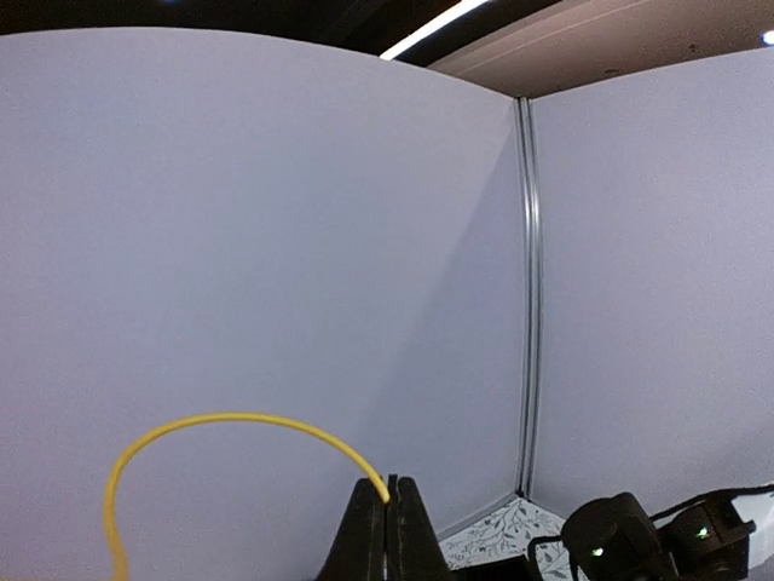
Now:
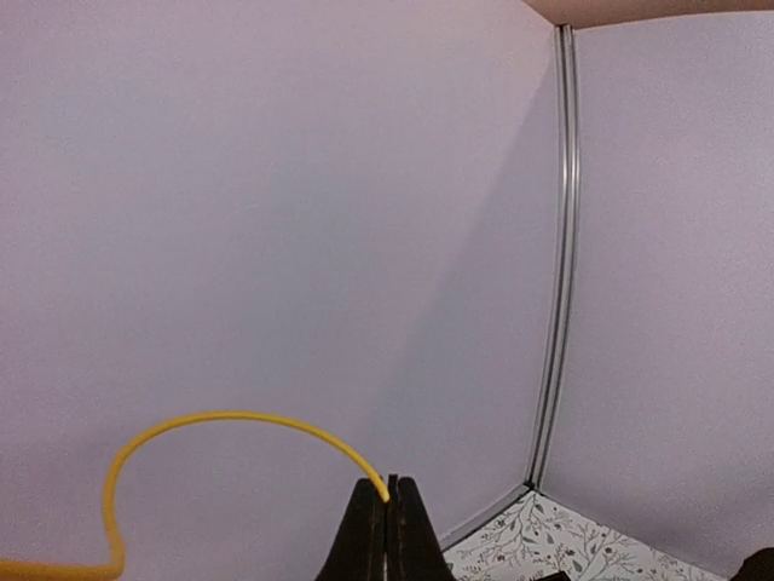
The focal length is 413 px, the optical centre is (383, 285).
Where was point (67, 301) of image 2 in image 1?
[147, 344]
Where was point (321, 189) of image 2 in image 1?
[314, 264]
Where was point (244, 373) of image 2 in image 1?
[266, 391]
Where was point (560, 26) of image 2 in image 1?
[518, 97]
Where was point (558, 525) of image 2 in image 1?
[537, 525]
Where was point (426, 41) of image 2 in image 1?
[390, 140]
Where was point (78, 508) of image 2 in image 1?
[147, 486]
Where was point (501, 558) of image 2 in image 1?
[482, 549]
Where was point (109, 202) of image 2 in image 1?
[172, 281]
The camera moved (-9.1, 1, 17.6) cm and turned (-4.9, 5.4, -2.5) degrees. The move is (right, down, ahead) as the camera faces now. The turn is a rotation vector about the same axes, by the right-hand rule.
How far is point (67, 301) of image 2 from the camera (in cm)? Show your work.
Same point in image 1: (147, 344)
Lens distortion: too large to triangulate
Depth by eye ≈ 27.6 cm
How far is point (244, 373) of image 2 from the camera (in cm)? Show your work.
Same point in image 1: (266, 391)
Lens distortion: small
Corrected for the turn = (266, 391) rotated by (4.9, -5.4, 2.5) degrees = (221, 351)
Shift in x = 221 − 244 = -23 px
Pixels from centre = 221 − 383 = -162 px
Depth = (focal length × move right − pixels from centre × move ahead) / shift = (413 × (-9.1) − (-162) × 17.6) / (-23) = (-3758.3 − (-2851.2)) / (-23) = -907.1 / (-23) = 39.4 cm
